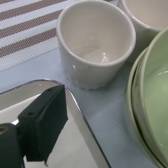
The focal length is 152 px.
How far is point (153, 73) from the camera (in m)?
0.151
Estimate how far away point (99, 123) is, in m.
0.161
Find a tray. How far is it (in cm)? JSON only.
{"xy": [73, 105], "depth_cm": 14.2}
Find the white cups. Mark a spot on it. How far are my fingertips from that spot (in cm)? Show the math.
Where the fingertips would meet: pixel (119, 94), depth ≈ 11.4 cm
White cups: pixel (96, 45), depth ≈ 17.9 cm
Forward = object depth - fingertip depth = 17.9 - 11.4 = 6.5 cm
Right of the fingertips ≈ -2.2 cm
Down from the fingertips ≈ -5.2 cm
Distance = √(forward² + right² + down²) = √(6.5² + (-2.2)² + (-5.2)²) = 8.6 cm
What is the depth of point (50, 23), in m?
0.188
